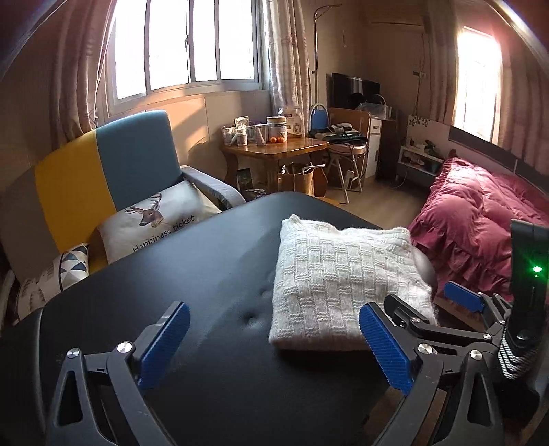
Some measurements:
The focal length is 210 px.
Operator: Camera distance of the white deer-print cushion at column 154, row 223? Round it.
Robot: approx. 72 centimeters
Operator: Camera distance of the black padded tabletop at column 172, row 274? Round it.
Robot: approx. 40 centimeters
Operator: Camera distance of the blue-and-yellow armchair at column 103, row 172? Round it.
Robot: approx. 67 centimeters
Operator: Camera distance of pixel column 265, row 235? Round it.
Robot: approx. 49 centimeters
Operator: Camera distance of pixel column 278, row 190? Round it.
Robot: approx. 120 centimeters
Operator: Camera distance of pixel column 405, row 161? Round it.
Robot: approx. 197 centimeters
